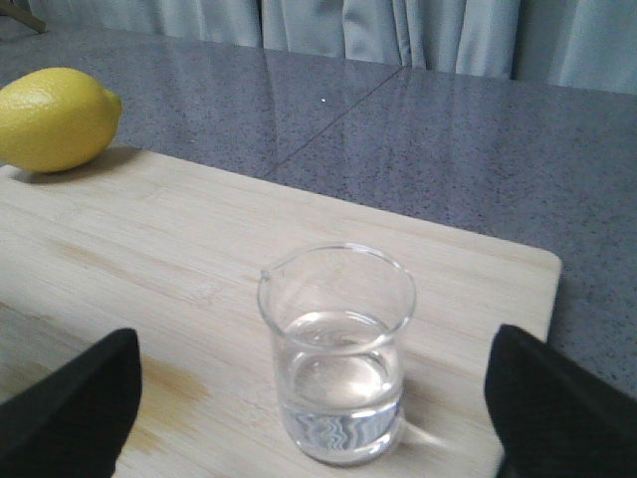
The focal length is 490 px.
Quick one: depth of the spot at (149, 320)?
That's 22.2 cm.
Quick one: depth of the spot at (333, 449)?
Looks like 16.1 cm.
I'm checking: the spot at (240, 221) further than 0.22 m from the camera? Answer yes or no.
yes
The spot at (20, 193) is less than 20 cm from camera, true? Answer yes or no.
no
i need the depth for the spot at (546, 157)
The depth is 37.8 cm.
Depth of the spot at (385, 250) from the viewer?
Estimated at 25.9 cm.
